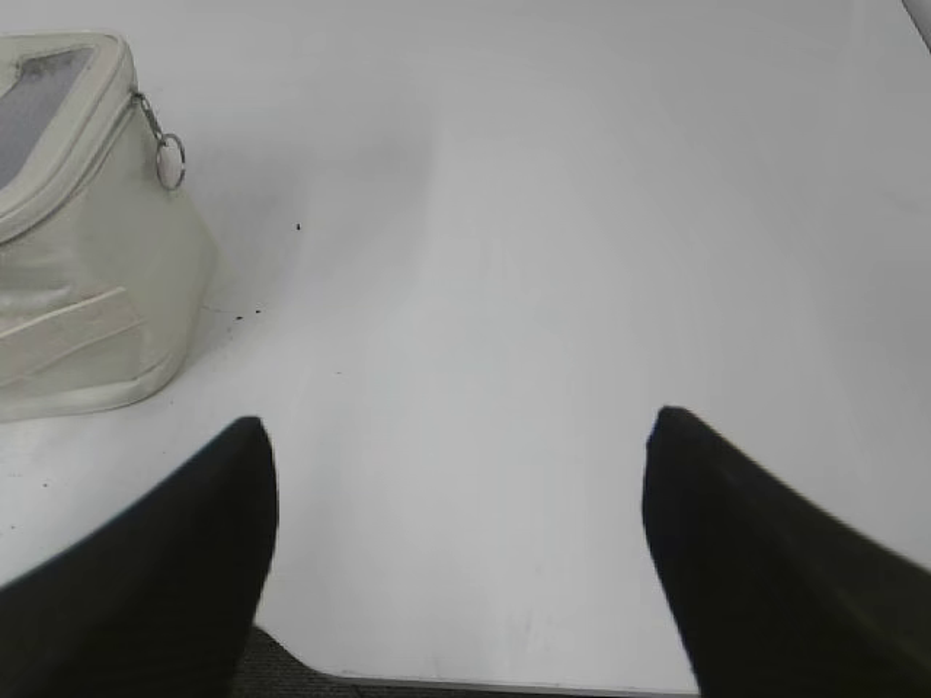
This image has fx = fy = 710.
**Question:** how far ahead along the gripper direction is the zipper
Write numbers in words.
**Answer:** twenty-two centimetres

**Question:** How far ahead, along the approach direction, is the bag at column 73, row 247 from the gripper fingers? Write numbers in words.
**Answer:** twenty centimetres

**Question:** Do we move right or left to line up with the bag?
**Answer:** left

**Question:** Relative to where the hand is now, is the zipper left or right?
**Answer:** left

